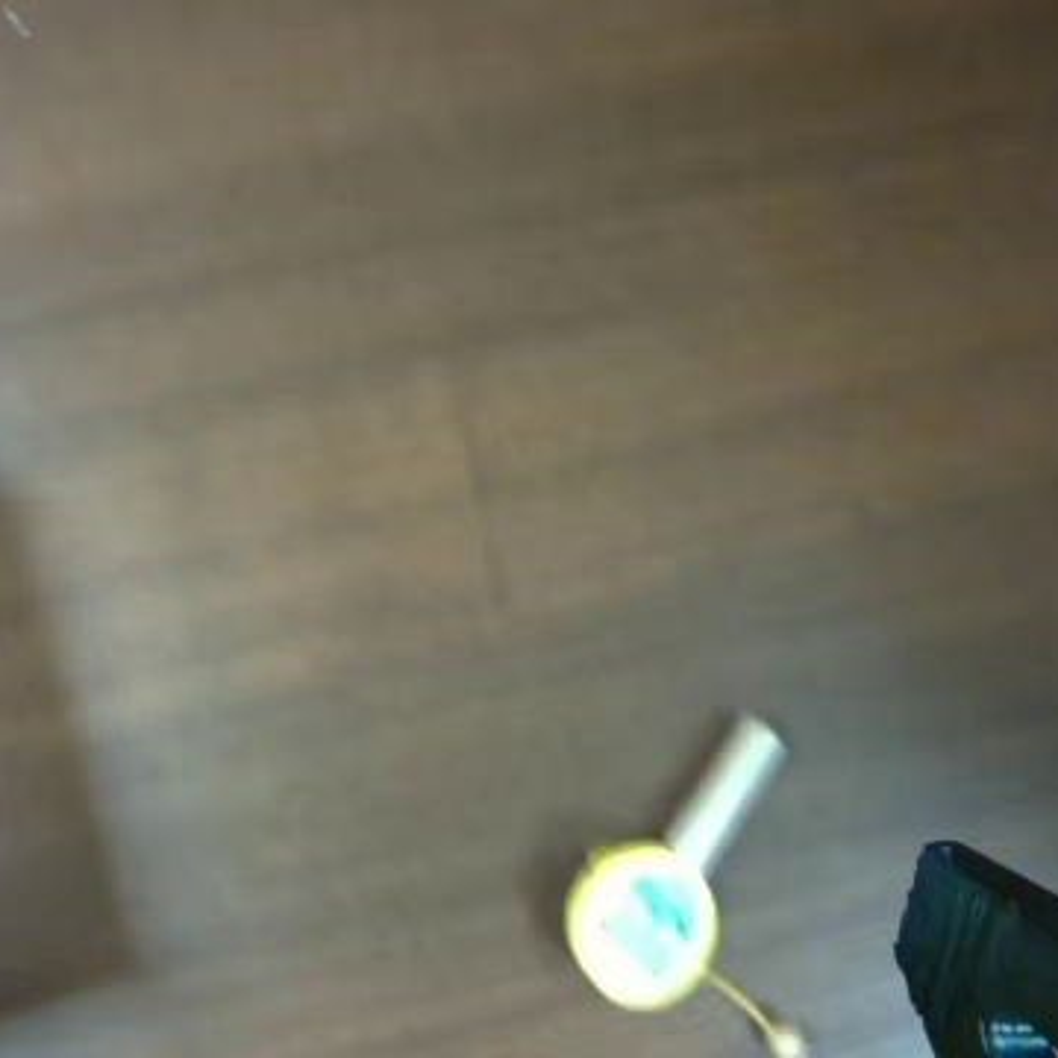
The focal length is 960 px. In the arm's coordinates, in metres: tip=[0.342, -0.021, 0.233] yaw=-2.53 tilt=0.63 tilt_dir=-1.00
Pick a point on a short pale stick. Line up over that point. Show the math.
Short pale stick: pixel (724, 792)
Where the gripper would land: (438, 764)
Gap right in the picture ~ 0.096 m
Gap up in the picture ~ -0.008 m
Picture right, in the arm's axes = (cos(yaw), sin(yaw)) = (cos(-2.53), sin(-2.53)) = (-0.819, -0.574)
Picture up, in the arm's axes = (-sin(yaw), cos(yaw)) = (0.574, -0.819)
Move = gap right * picture right + gap up * picture up = 0.096 * (-0.819, -0.574) + (-0.008) * (0.574, -0.819) = (-0.083, -0.049) m
New position = tip + move = (0.342, -0.021) + (-0.083, -0.049) = (0.259, -0.070) m
Length of the move = sqrt((-0.083)**2 + (-0.049)**2) = 0.096 m
Lined up to begin with (within 0.02 m)? 0.096 >= 0.02, so no
